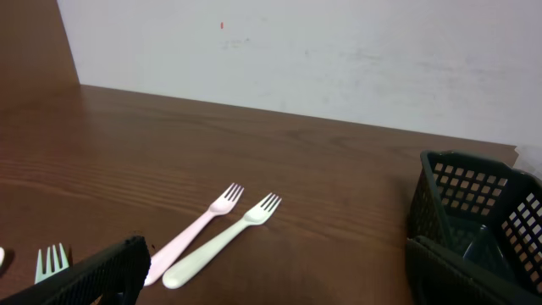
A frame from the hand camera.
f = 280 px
Q: If this photo were flipped left-to-right, on which side would the black basket at pixel (477, 206) appear, left or right?
Options: right | left
A: left
Q: Seen through the front of a slide of this image, which side holds the black basket at pixel (477, 206), left or right?
Options: left | right
A: right
